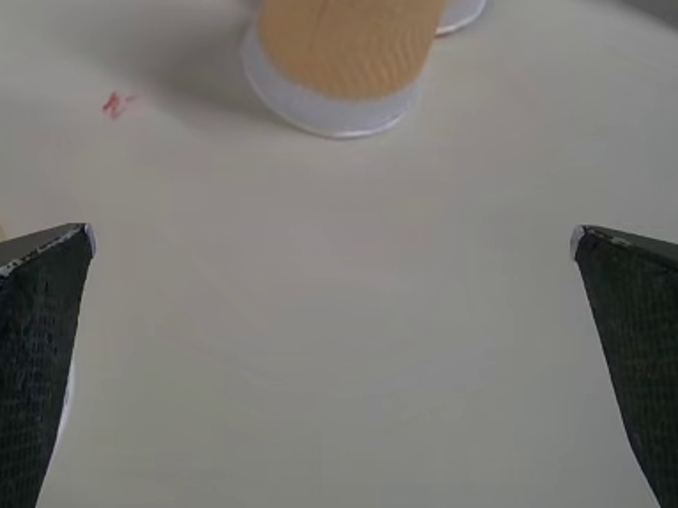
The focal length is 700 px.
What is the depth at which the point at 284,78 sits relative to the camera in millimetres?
251

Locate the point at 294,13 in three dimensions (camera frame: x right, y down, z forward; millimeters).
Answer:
(-15, -82, 233)

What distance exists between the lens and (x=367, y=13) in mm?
227

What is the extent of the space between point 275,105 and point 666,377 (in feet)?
0.656

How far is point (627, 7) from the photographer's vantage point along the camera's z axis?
0.351 meters

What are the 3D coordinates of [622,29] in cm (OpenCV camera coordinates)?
(13.5, -10.8, 34.1)

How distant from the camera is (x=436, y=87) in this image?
289 millimetres

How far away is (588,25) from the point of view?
335mm

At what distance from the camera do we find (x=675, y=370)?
0.083 meters

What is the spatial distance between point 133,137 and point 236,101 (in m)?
0.042

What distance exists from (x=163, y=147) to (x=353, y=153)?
2.75 inches

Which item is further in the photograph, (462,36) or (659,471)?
(462,36)

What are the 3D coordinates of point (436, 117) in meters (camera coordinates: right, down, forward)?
(0.038, -0.054, 0.280)

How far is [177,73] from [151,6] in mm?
38

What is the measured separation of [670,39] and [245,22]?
8.20 inches

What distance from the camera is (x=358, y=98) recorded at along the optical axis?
0.836ft

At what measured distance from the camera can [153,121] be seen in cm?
24.6

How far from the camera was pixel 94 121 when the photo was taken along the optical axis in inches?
9.45

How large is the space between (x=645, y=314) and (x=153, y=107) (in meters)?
0.201
